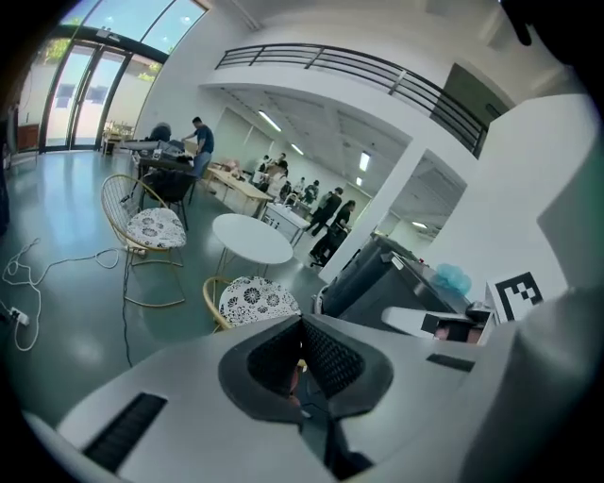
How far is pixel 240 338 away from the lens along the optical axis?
6.7 cm

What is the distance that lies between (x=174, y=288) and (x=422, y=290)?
1507mm

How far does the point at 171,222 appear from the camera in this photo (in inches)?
31.00

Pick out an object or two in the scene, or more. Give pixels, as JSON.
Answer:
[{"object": "balcony railing", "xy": [360, 72]}]

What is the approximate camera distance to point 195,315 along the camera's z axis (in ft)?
2.751

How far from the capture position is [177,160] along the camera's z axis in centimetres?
133.0

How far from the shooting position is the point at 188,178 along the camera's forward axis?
1.128m

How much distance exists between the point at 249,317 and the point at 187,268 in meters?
0.974

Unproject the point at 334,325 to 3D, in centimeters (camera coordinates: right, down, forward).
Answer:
(2.2, 5.5, 8.4)

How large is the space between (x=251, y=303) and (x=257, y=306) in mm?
32

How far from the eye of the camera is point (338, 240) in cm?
258.1

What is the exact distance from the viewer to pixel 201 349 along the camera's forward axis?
5.1 centimetres

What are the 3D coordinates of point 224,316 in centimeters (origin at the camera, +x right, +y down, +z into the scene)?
(-34.0, 32.7, 54.4)

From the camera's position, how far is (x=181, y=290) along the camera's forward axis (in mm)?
926
